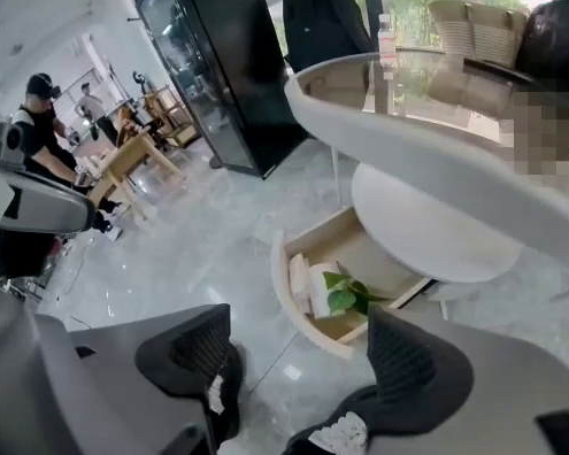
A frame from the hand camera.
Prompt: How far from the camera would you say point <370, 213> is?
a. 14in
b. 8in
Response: a

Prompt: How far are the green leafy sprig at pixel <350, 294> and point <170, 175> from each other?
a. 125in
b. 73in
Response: b

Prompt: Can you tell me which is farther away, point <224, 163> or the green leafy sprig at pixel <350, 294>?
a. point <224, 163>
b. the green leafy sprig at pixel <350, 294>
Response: a

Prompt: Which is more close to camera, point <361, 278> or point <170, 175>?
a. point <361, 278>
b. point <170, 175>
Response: a

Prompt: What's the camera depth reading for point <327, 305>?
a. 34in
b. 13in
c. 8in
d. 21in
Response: b

